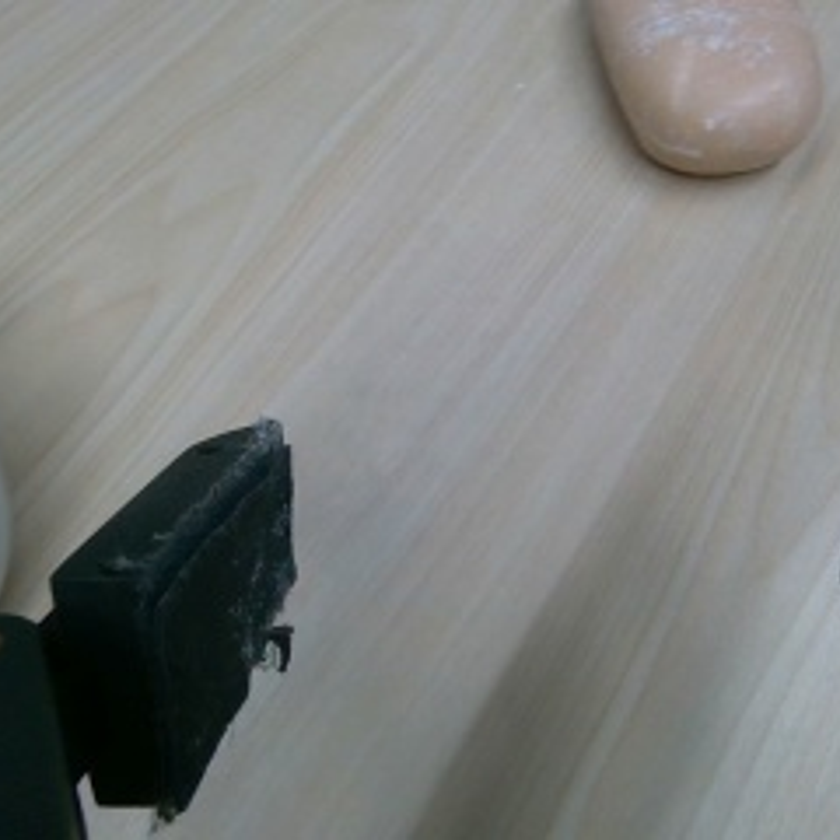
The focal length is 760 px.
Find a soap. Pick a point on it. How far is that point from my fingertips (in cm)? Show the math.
Where the fingertips would meet: at (573, 463), depth ≈ 11.2 cm
Soap: at (708, 61), depth ≈ 19.2 cm
Forward = object depth - fingertip depth = 19.2 - 11.2 = 8.0 cm
Right of the fingertips ≈ 4.2 cm
Down from the fingertips ≈ -9.8 cm
Straight-line distance = sqrt(forward^2 + right^2 + down^2) = sqrt(8.0^2 + 4.2^2 + (-9.8)^2) = 13.3 cm
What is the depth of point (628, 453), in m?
0.176
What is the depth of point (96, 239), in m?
0.205
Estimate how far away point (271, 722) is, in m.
0.152
